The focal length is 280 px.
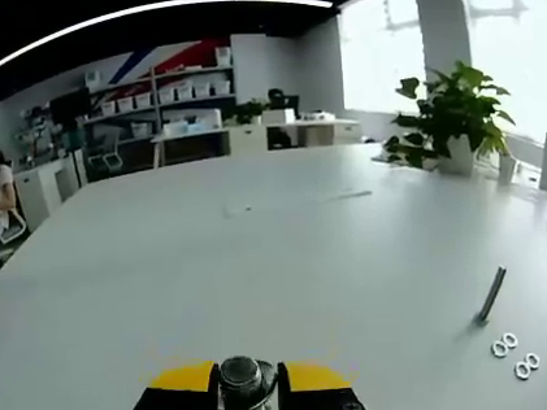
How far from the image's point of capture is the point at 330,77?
482.3 cm

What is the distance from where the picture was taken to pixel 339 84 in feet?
15.008

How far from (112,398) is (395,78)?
153.66 inches

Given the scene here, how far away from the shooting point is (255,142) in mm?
3235

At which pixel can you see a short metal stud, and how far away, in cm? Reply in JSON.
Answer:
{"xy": [247, 392], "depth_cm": 9.7}

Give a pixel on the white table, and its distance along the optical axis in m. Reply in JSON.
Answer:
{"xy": [304, 249], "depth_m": 0.337}

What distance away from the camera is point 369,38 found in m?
3.407

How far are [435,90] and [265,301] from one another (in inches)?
33.41

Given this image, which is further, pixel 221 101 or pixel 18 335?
pixel 221 101

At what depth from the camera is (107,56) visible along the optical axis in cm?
453.1

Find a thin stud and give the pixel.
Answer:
[491, 296]

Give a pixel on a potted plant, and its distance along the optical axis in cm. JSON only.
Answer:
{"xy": [455, 120], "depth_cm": 61.4}

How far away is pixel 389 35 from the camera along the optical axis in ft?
9.743

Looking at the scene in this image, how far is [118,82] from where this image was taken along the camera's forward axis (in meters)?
4.831

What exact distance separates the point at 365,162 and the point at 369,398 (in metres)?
0.782

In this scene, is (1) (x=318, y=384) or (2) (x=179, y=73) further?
(2) (x=179, y=73)

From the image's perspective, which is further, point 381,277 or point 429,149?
point 429,149

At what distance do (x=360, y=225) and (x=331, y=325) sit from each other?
0.218 metres

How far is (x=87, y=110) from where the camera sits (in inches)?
142.38

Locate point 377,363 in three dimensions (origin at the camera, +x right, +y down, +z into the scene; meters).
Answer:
(0.081, 0.113, 0.168)

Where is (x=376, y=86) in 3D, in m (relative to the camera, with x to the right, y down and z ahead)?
(1.525, -1.764, 3.570)
